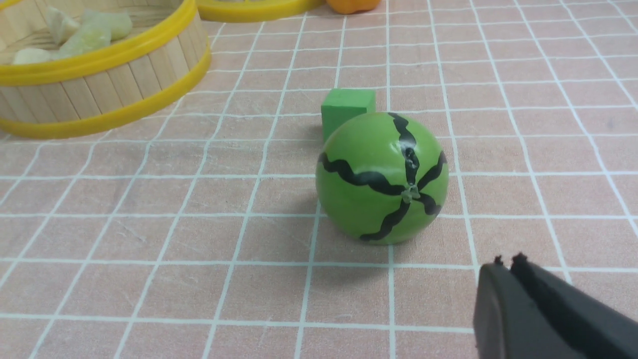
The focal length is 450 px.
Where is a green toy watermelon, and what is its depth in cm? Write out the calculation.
Location: (382, 173)
Endpoints: (315, 178), (448, 178)
Span in the image = 448 - 315 = 133 px
Physical span ≈ 7.3 cm
Distance = focal length × physical span / span in the image = 450 × 7.3 / 133 = 24.7 cm
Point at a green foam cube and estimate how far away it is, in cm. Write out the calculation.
Location: (349, 102)
Endpoints: (322, 119), (372, 89)
Span in the image = √((372 - 322)² + (119 - 89)²) = 58 px
Physical span ≈ 4.4 cm
Distance = focal length × physical span / span in the image = 450 × 4.4 / 58 = 34.1 cm
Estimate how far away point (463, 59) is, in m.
0.428
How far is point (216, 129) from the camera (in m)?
0.389
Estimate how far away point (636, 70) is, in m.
0.387
